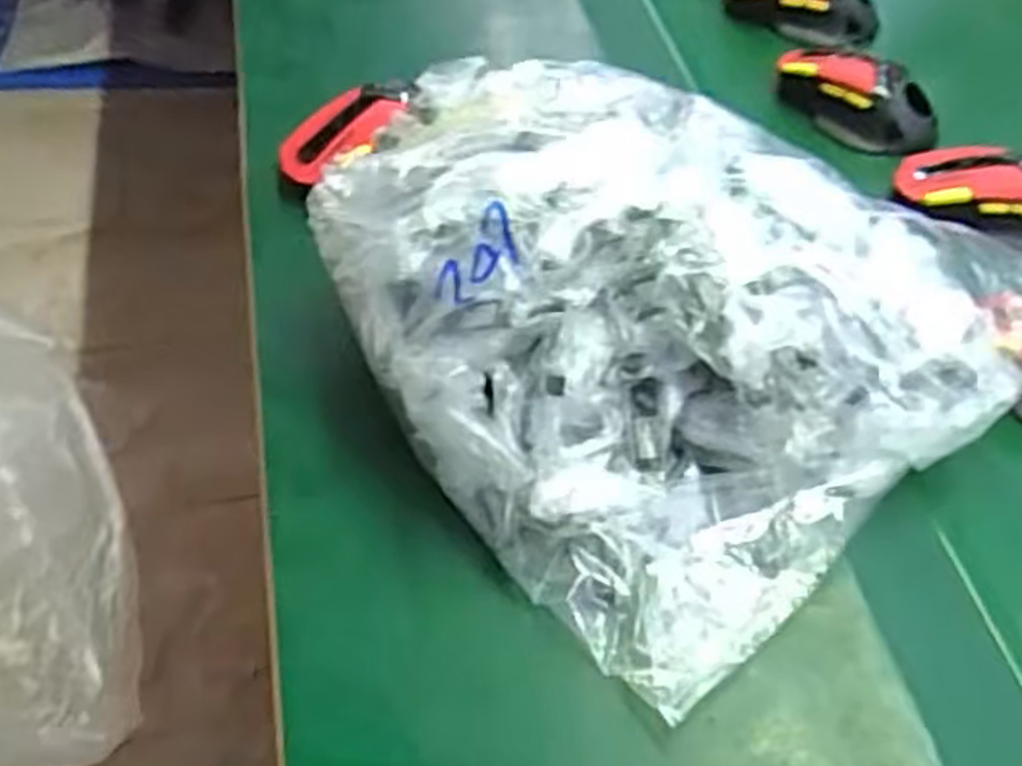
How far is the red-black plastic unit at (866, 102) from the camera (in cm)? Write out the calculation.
Endpoints: (775, 75), (938, 126)
Physical size ≈ 11.3 cm
Apparent size = √((938 - 775)² + (126 - 75)²) = 171 px
Focal length ≈ 1000 px
Distance = focal length × physical size / apparent size = 1000 × 11.3 / 171 = 66.1 cm
